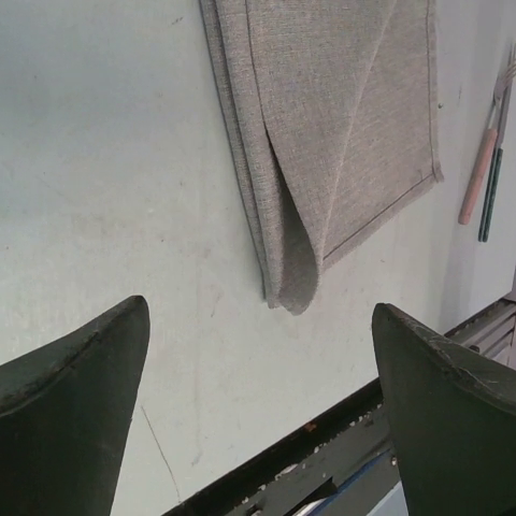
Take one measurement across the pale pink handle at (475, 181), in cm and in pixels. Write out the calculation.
Physical size ≈ 11.5 cm
Opposite edges: (463, 223), (493, 128)
Apparent size = √((493 − 463)² + (223 − 128)²) = 100 px
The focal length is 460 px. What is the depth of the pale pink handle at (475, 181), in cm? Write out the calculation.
Distance from the camera = focal length × physical size / apparent size = 460 × 11.5 / 100 = 52.9 cm
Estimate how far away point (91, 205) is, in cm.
19.6
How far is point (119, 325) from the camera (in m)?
0.120
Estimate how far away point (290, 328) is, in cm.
31.7
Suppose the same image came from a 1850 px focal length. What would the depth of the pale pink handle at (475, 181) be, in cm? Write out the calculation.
Distance from the camera = focal length × physical size / apparent size = 1850 × 11.5 / 100 = 212.8 cm
